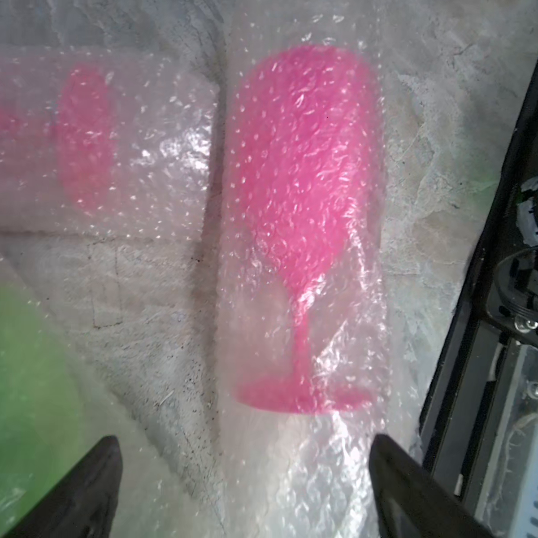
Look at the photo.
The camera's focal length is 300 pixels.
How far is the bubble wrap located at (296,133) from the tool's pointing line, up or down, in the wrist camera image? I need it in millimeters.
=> 78 mm up.
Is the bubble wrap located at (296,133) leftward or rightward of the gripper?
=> Right.
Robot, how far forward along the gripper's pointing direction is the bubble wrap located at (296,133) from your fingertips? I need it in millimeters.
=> Roughly 108 mm.
